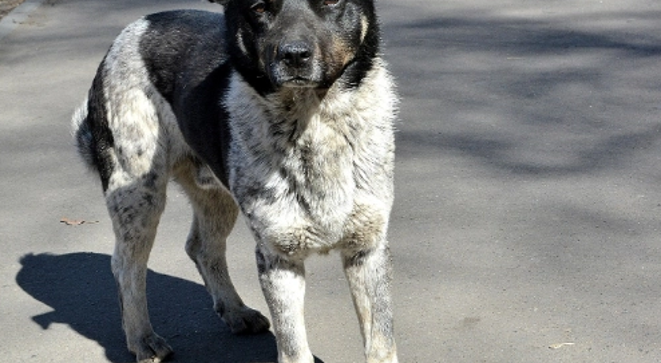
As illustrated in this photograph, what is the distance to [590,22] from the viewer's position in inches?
370

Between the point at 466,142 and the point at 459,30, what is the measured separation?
2.62 metres

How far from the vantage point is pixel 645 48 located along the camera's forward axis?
8.58 meters

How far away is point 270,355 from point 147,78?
1.24m

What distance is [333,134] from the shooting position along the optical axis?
406cm

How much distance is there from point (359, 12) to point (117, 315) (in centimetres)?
204

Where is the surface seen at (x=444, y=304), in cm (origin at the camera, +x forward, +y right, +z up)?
(507, 49, -52)

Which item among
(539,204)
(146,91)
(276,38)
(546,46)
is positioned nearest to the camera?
(276,38)

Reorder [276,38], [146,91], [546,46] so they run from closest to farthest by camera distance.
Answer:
1. [276,38]
2. [146,91]
3. [546,46]

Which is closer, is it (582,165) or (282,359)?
(282,359)

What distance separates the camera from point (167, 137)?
4.82 metres

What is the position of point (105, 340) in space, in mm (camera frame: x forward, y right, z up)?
(5044, -965, -682)

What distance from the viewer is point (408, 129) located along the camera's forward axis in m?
7.23

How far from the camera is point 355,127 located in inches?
161

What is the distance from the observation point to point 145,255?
4.88m

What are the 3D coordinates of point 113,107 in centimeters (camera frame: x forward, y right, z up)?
(485, -90, 30)

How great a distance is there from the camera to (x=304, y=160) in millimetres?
4065

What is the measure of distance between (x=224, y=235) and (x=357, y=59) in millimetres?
1378

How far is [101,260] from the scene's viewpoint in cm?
580

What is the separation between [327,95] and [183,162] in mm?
1099

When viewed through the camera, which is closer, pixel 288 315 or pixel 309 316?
pixel 288 315

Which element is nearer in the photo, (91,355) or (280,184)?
(280,184)

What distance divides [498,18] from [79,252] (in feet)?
16.1
